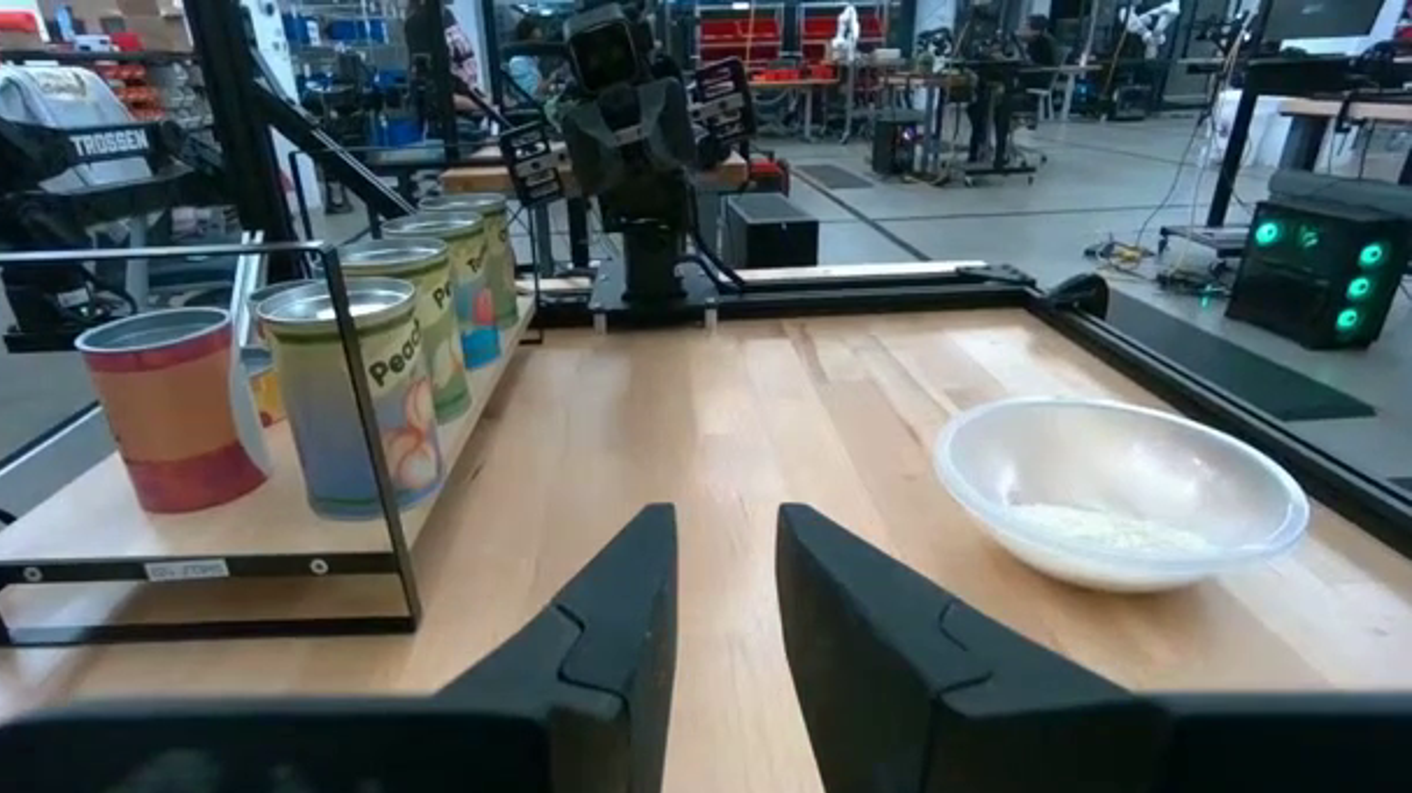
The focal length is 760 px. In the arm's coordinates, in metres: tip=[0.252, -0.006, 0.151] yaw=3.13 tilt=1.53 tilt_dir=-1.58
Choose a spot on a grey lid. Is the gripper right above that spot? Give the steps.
Grey lid: pixel (401, 229)
Where the gripper would land: below the image
Gap right in the image ≈ -0.184 m
Gap up in the image ≈ 0.406 m
Image right, in the arm's axes = (cos(yaw), sin(yaw)) = (cos(3.13), sin(3.13)) = (-1.000, 0.012)
Image up, in the arm's axes = (-sin(yaw), cos(yaw)) = (-0.012, -1.000)
Move = gap right × image right + gap up × image up = -0.184 × (-1.000, 0.012) + 0.406 × (-0.012, -1.000) = (0.179, -0.408) m
Goal = tip + move = (0.252, -0.006) + (0.179, -0.408) = (0.431, -0.414) m
Length of the move = √(0.179² + (-0.408)²) = 0.446 m
Lined up (within 0.02 m)? 0.446 ≥ 0.02, so no
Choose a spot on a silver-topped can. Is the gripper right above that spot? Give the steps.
Silver-topped can: pixel (459, 229)
Where the gripper would land: below the image
Gap right in the image ≈ -0.146 m
Gap up in the image ≈ 0.404 m
Image right, in the arm's axes = (cos(yaw), sin(yaw)) = (cos(3.13), sin(3.13)) = (-1.000, 0.012)
Image up, in the arm's axes = (-sin(yaw), cos(yaw)) = (-0.012, -1.000)
Move = gap right × image right + gap up × image up = -0.146 × (-1.000, 0.012) + 0.404 × (-0.012, -1.000) = (0.141, -0.406) m
Goal = tip + move = (0.252, -0.006) + (0.141, -0.406) = (0.393, -0.412) m
Length of the move = √(0.141² + (-0.406)²) = 0.430 m
Lined up (within 0.02 m)? 0.430 ≥ 0.02, so no
